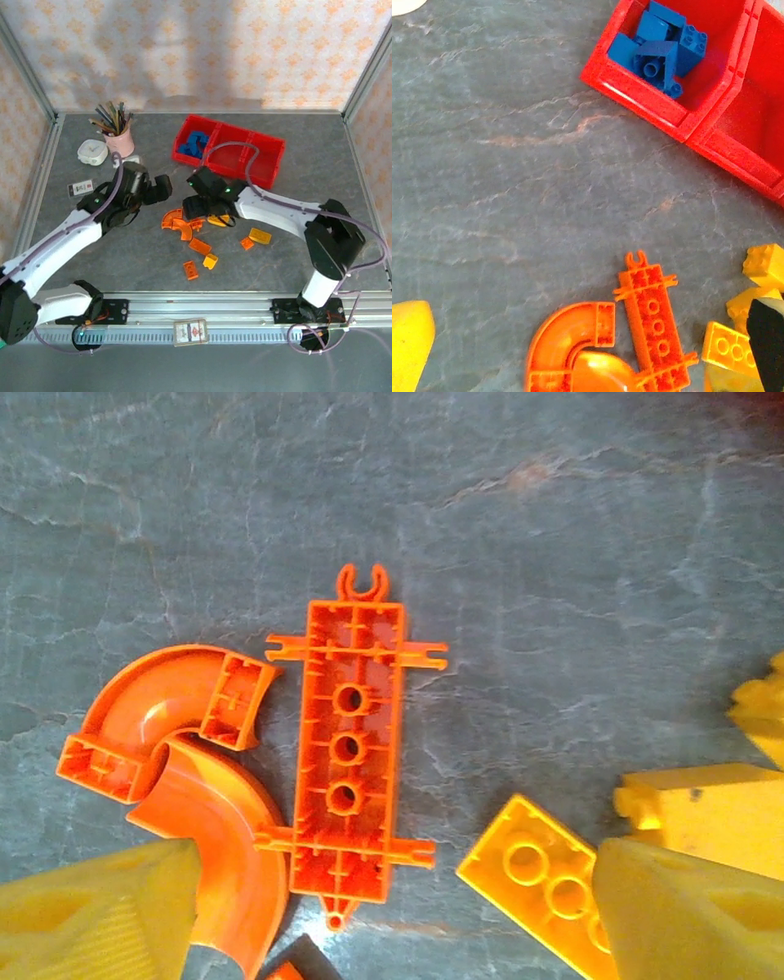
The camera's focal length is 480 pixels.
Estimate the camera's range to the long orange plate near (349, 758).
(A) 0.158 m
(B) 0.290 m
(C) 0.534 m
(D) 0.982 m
A
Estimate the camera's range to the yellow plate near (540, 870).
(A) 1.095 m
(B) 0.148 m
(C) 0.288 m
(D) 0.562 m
B
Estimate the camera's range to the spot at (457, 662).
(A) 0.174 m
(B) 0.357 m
A
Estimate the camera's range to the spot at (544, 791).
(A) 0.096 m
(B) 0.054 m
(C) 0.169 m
C
